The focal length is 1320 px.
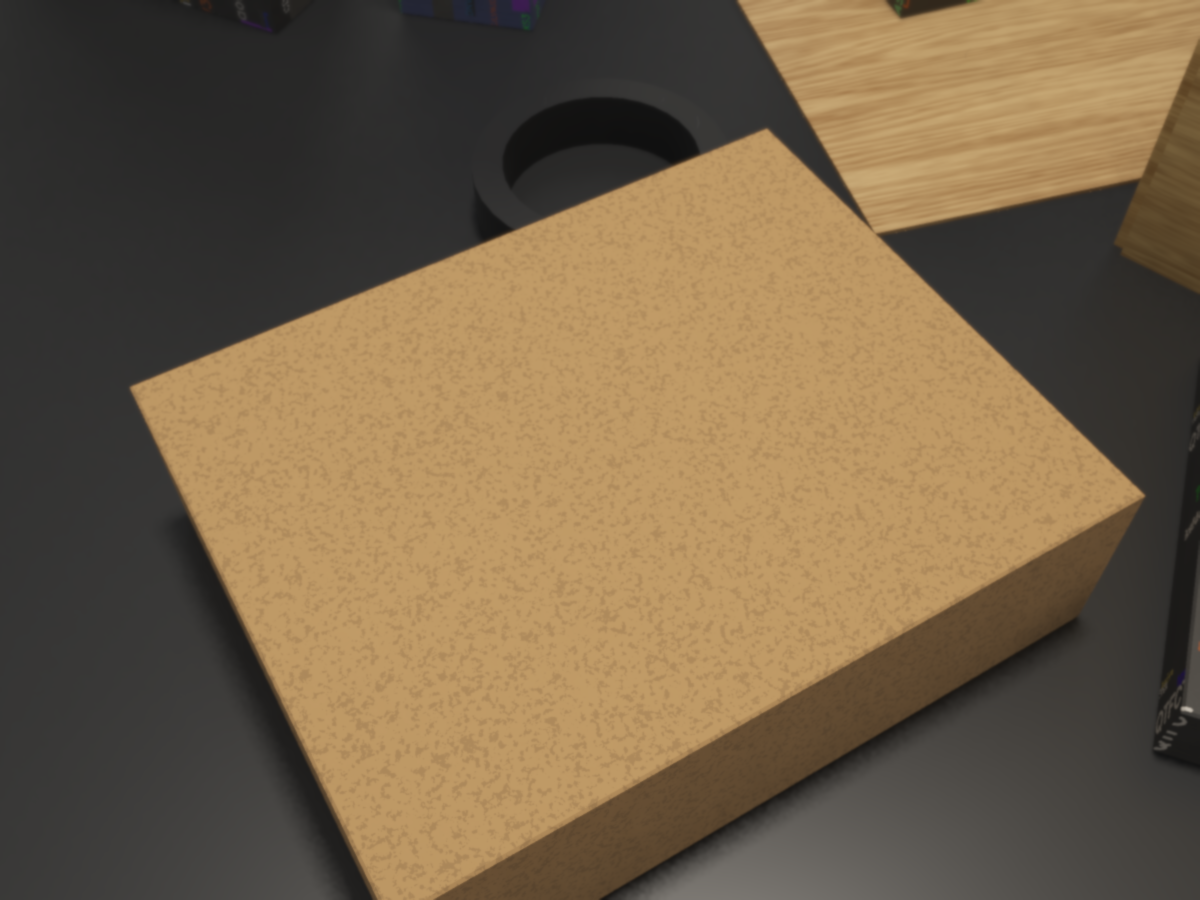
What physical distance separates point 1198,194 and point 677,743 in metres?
0.293

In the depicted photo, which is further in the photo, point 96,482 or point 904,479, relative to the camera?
point 96,482

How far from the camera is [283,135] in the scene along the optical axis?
1.806ft

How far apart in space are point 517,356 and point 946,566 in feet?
0.446

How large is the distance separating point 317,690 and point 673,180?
20.7 cm

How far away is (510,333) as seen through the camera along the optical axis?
0.394 meters

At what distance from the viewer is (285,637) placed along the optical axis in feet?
1.089

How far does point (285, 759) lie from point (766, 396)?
17.4 cm

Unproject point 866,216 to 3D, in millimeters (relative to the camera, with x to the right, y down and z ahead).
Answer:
(104, -91, 515)

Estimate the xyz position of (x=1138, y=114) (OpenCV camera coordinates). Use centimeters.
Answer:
(22.5, -14.0, 55.1)

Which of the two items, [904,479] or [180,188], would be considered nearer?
[904,479]

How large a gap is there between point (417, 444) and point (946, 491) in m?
0.146

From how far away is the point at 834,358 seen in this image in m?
0.387

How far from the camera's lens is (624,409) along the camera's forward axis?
1.232 ft

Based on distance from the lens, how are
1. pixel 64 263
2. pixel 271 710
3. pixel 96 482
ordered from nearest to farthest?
1. pixel 271 710
2. pixel 96 482
3. pixel 64 263

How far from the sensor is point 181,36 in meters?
0.593

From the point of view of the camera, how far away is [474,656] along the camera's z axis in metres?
0.328

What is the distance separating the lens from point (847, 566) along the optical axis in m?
0.343

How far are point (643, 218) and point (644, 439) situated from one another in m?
0.090

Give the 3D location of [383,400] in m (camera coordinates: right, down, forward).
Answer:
(-0.062, -0.014, 0.378)

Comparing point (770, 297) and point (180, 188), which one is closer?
point (770, 297)

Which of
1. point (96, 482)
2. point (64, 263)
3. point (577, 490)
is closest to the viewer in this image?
point (577, 490)

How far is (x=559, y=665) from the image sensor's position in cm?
32.6
